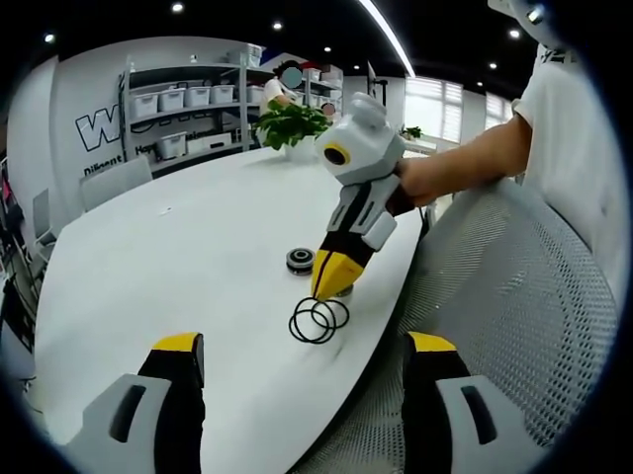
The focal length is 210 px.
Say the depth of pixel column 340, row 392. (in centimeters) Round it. 15
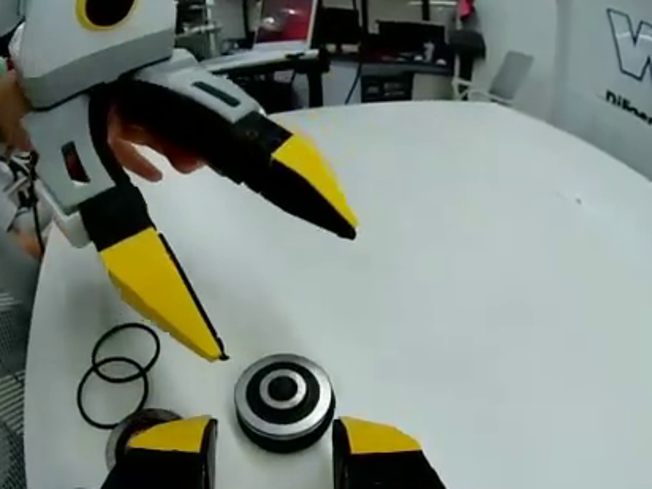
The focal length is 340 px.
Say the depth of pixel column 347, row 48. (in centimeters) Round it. 240
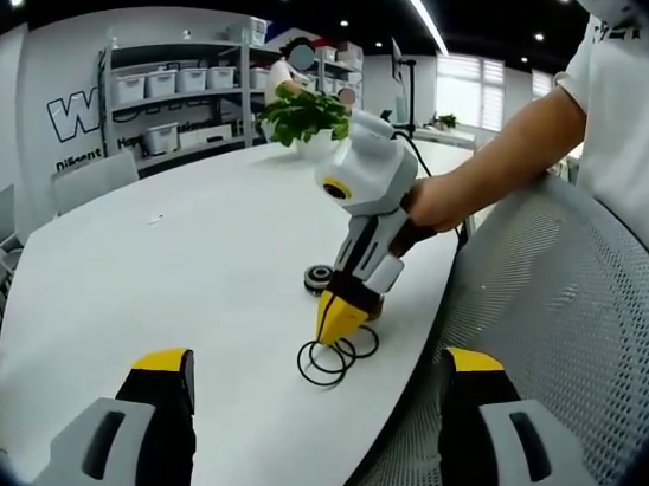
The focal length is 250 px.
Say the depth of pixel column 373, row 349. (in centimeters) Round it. 22
